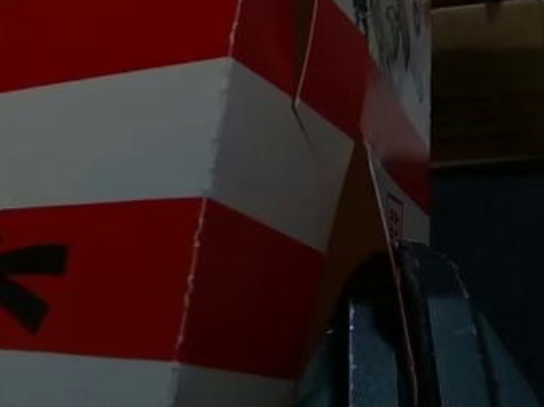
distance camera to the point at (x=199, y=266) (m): 0.07
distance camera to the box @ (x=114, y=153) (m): 0.08
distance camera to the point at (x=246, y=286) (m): 0.08
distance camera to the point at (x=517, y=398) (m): 0.07
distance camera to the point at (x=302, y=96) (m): 0.09
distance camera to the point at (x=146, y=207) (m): 0.08
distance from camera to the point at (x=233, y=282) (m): 0.07
